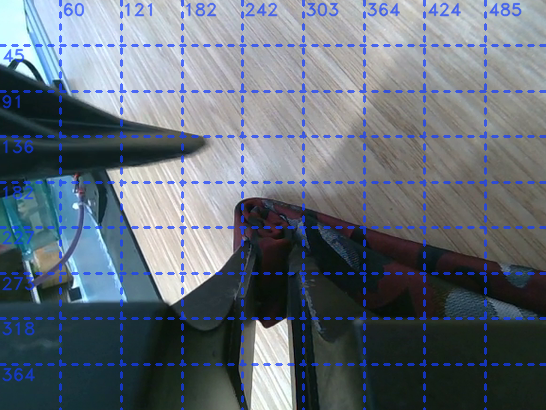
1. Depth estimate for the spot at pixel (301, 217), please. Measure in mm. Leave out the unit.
140
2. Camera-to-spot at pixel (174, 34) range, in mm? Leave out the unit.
205
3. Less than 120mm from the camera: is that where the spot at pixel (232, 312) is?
Yep
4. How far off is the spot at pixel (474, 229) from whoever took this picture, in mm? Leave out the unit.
94
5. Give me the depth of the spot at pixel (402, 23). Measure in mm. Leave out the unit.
98
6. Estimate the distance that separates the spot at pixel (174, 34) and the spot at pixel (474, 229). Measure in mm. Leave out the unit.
185
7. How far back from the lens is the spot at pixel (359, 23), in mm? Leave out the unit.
108
